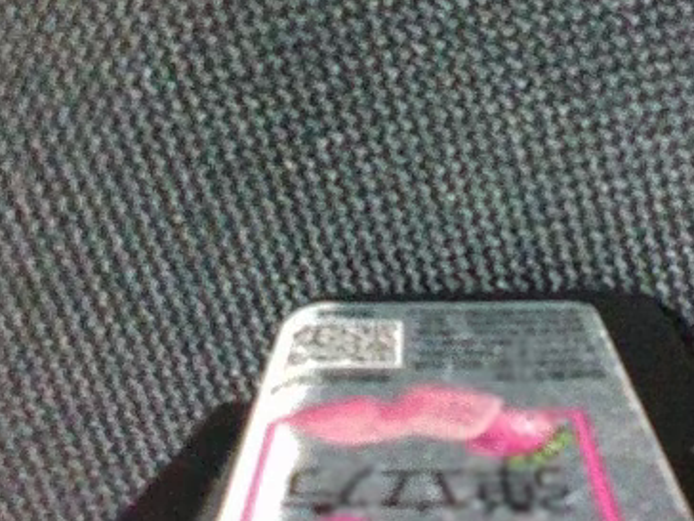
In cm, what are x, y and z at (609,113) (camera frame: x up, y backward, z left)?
(1.6, -12.1, -2.8)

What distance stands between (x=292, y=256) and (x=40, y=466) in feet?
0.125

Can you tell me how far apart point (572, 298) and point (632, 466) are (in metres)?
0.038

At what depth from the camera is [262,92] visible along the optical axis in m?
0.124

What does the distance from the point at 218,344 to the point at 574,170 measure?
0.145 ft

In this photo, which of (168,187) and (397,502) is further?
(168,187)

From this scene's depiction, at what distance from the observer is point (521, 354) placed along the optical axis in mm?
107

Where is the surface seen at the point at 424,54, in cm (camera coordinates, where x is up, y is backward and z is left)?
(2.2, -12.1, -0.8)

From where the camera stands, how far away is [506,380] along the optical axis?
101 mm

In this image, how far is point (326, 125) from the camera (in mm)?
124

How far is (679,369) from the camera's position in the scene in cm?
10.5

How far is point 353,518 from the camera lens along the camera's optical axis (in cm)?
8.1

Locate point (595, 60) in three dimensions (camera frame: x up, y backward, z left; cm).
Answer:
(2.1, -12.0, -2.6)

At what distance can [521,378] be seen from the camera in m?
0.102

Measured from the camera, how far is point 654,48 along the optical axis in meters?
0.119

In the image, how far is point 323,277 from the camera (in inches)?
5.08

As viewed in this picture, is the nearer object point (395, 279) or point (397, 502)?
point (397, 502)

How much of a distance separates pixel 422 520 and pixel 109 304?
0.204 feet

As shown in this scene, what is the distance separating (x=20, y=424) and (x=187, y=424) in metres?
0.019

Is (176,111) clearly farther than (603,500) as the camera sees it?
Yes
